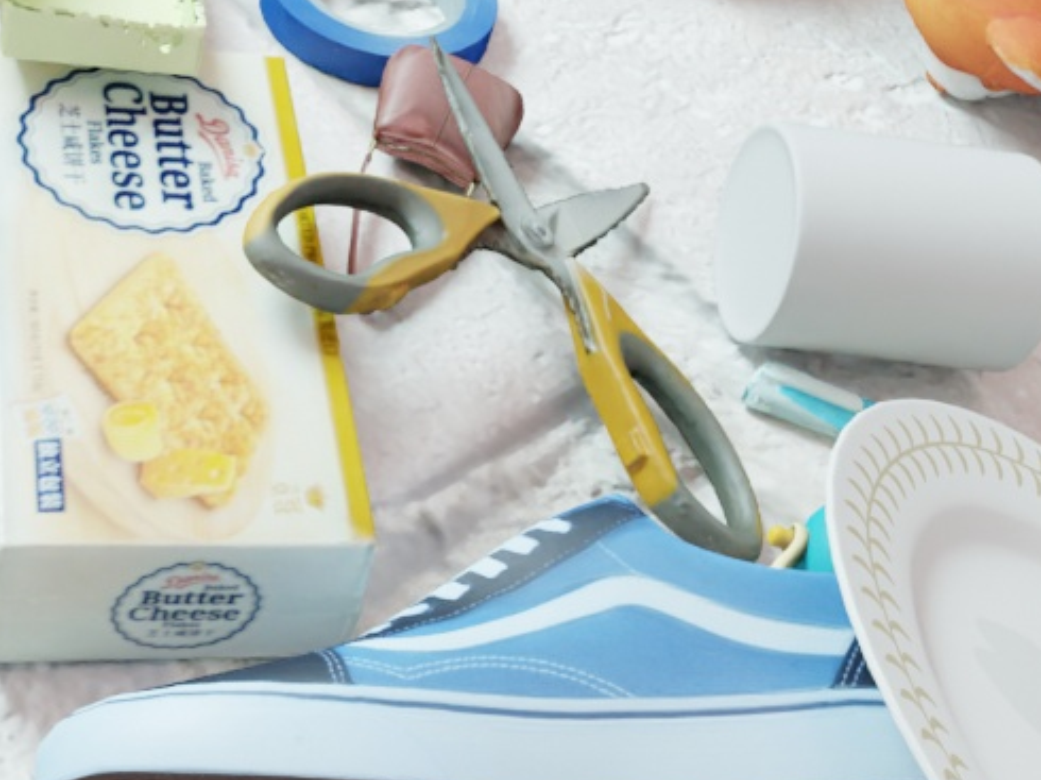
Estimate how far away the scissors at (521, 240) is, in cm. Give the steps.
Opposite edges: (246, 225), (764, 548)
Physical span across the line of sight ≈ 20.1 cm
Span in pixels = sqrt((764 - 246)^2 + (548 - 225)^2) = 610 px
Focal length ≈ 1950 px
Distance = focal length * physical span / span in pixels = 1950 * 20.1 / 610 = 64.3 cm
